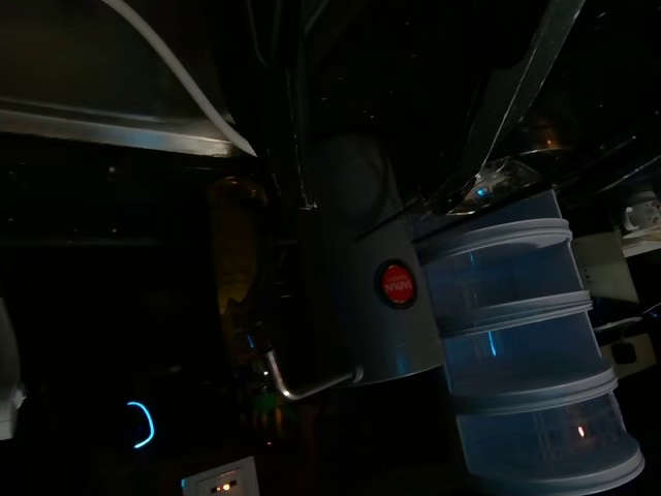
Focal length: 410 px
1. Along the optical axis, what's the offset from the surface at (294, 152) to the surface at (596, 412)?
Looks like 16.5 in.
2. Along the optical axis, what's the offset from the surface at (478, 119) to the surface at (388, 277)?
Looks like 12.4 in.
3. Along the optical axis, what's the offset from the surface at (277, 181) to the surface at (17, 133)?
Looks like 10.7 in.
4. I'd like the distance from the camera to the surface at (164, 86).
15.7 in.
